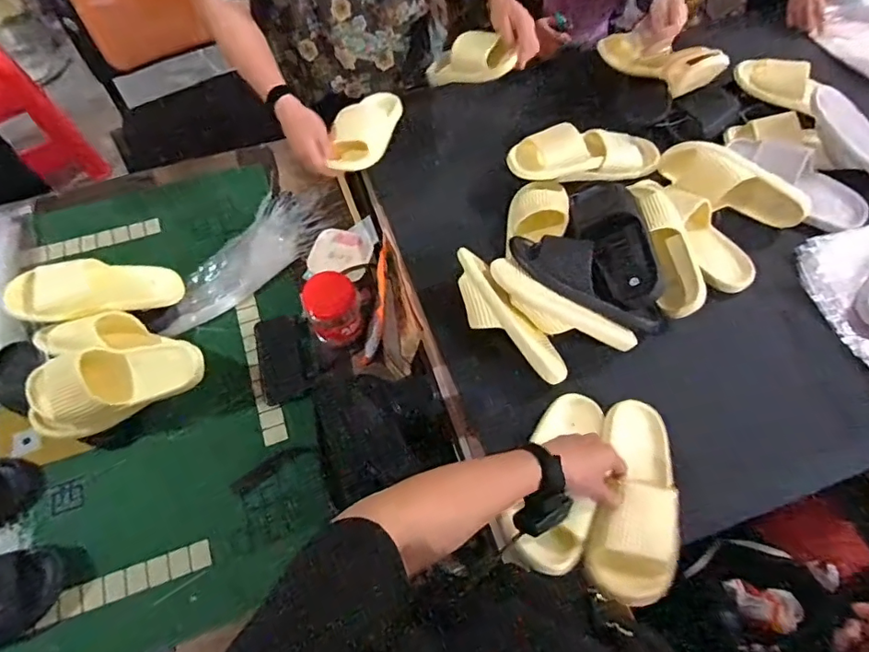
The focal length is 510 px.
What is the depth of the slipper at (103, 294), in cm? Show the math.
Edge pixels: (2, 300), (179, 275)
Real span across the view ≈ 30.6 cm
Apparent span = √((179 - 2)² + (300 - 275)²) = 179 px
Depth = focal length · real span / apparent span = 510 · 30.6 / 179 = 87.2 cm
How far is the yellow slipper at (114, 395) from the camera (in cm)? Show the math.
Edge pixels: (28, 407), (204, 363)
Real span across the view ≈ 27.6 cm
Apparent span = √((204 - 28)² + (407 - 363)²) = 181 px
Depth = focal length · real span / apparent span = 510 · 27.6 / 181 = 77.8 cm
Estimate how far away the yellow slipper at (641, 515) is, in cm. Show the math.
Edge pixels: (653, 407), (622, 604)
Real span across the view ≈ 25.7 cm
Apparent span = √((653 - 622)² + (604 - 407)²) = 199 px
Depth = focal length · real span / apparent span = 510 · 25.7 / 199 = 65.9 cm
